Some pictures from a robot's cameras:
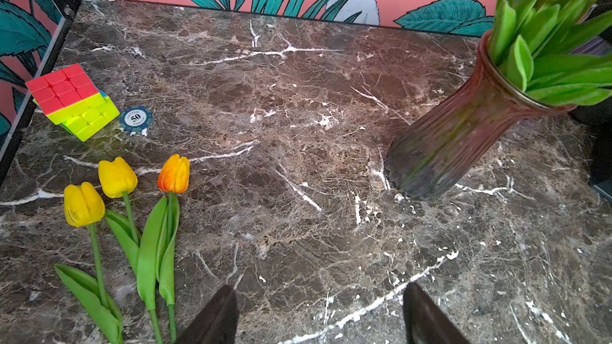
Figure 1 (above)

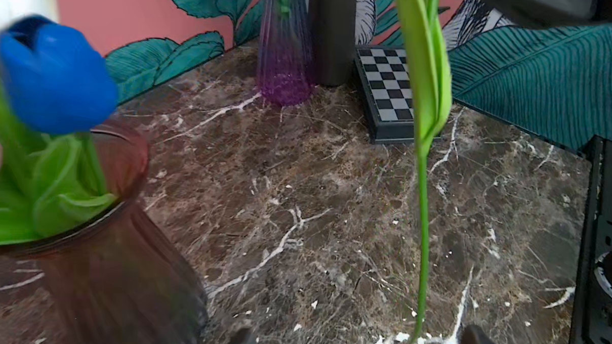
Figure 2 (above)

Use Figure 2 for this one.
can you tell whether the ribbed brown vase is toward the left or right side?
left
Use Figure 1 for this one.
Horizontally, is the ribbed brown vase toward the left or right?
right
